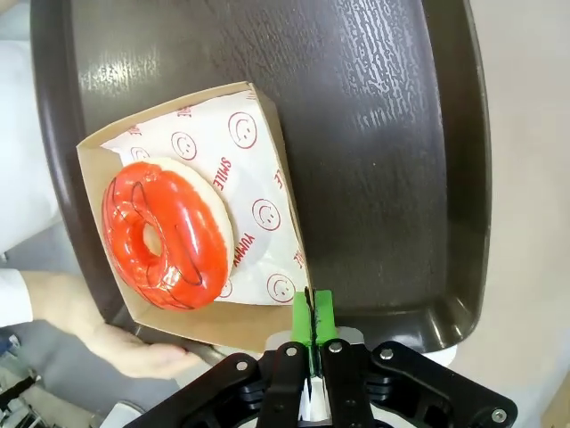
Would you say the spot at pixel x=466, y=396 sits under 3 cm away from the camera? no
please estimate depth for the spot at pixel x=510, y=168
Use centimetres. 34 cm
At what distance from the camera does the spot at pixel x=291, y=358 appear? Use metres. 0.10 m
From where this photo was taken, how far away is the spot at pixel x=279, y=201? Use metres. 0.16 m
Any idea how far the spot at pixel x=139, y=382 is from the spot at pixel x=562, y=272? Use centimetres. 262 cm
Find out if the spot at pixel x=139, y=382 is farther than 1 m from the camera yes
